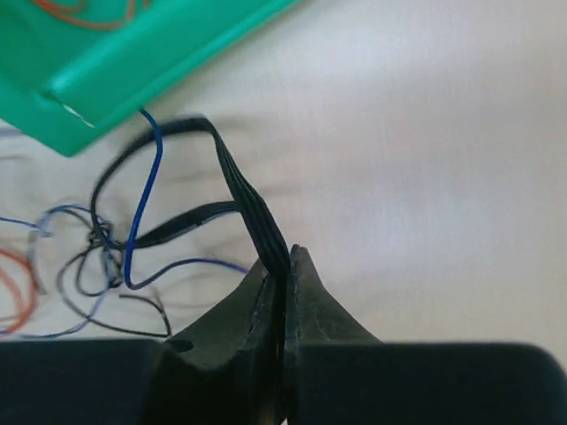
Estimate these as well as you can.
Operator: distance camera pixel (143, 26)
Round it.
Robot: 14 centimeters.
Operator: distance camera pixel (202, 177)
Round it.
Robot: 20 centimeters.
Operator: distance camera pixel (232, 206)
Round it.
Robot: 21 centimeters.
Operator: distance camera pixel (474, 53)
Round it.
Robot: 20 centimeters.
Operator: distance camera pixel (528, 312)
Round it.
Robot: 23 centimeters.
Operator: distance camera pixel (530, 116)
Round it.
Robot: 21 centimeters.
